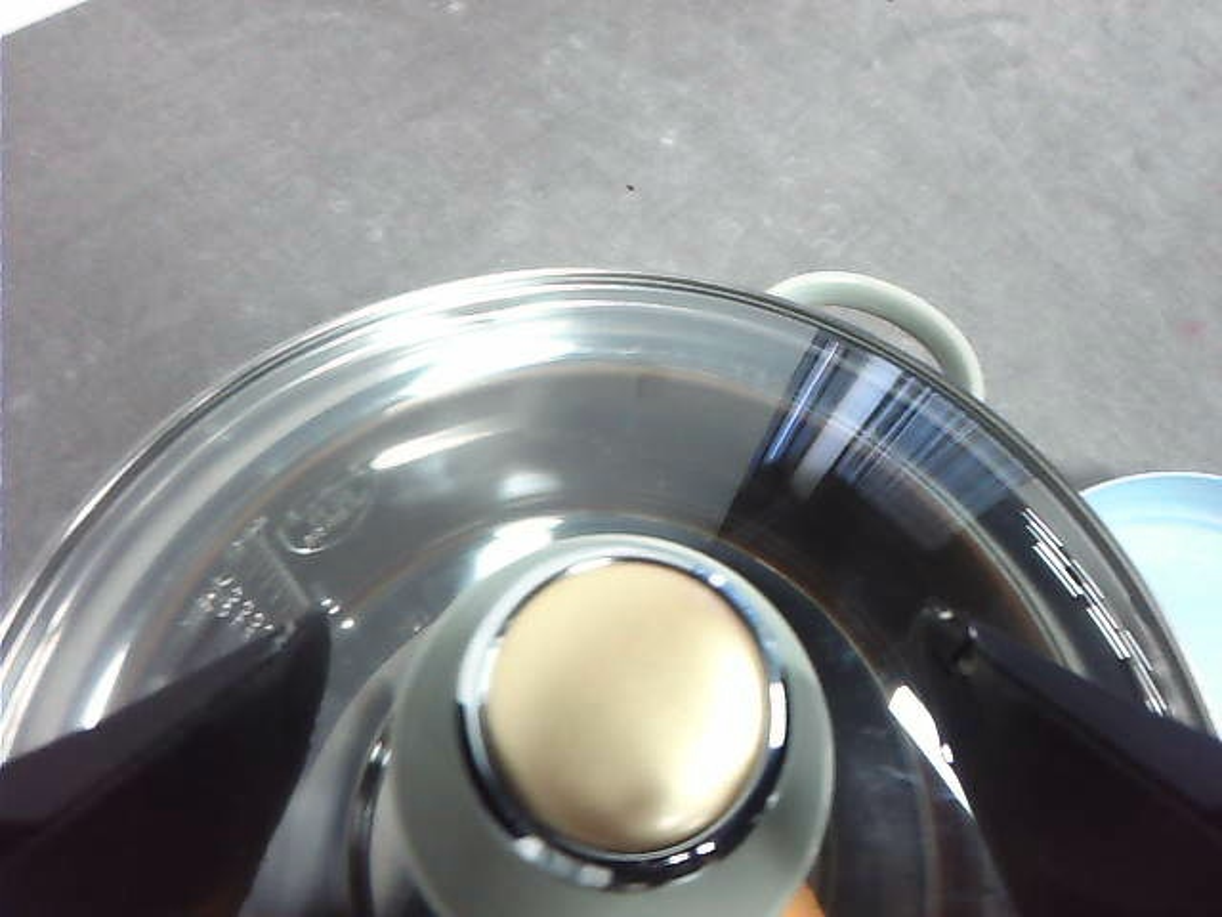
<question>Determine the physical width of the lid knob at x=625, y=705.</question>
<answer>It's about 1.5 inches across.</answer>
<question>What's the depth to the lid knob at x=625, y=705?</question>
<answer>4.7 inches, roughly.</answer>
